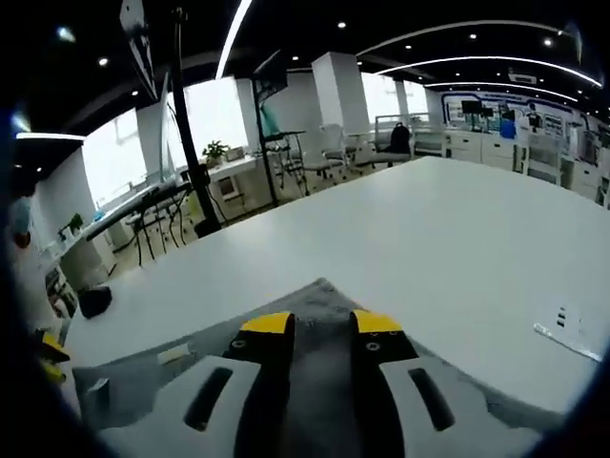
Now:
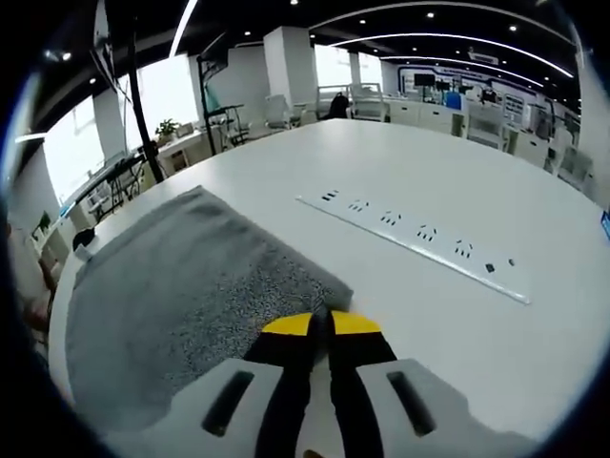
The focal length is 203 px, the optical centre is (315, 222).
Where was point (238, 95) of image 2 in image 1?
[290, 123]
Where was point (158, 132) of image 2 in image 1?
[206, 153]
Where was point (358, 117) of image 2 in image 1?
[419, 151]
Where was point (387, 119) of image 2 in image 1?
[448, 153]
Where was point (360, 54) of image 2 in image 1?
[405, 83]
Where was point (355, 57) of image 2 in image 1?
[401, 86]
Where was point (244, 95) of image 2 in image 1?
[296, 123]
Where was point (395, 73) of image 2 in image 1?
[439, 101]
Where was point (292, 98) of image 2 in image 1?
[345, 128]
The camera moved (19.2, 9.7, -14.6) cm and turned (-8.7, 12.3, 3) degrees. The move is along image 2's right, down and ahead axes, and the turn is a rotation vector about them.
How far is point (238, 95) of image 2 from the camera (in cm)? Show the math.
Match in image 1: (290, 123)
Lens distortion: too large to triangulate
Depth ~ 375.8 cm
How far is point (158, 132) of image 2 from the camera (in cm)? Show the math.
Match in image 1: (206, 153)
Lens distortion: too large to triangulate
Depth ~ 207.5 cm
